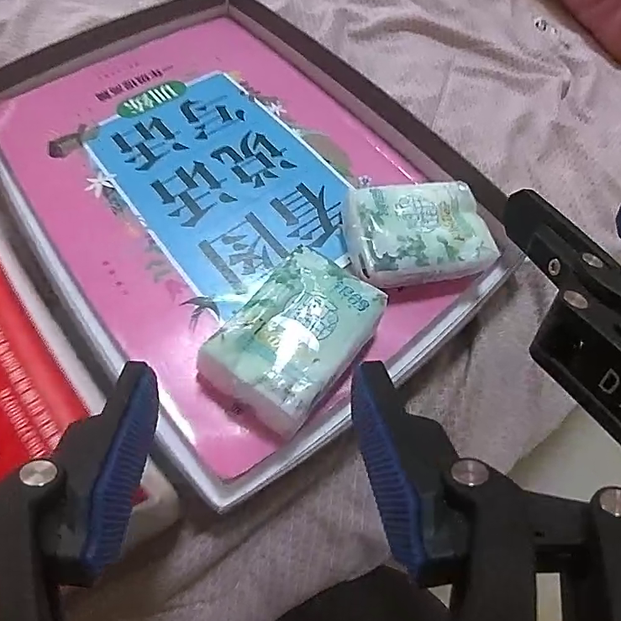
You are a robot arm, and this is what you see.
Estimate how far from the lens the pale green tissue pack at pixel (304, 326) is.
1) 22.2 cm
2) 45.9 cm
1) 22.2 cm
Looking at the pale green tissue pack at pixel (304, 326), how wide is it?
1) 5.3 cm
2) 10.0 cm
1) 5.3 cm
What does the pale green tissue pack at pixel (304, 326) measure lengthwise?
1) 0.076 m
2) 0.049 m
1) 0.076 m
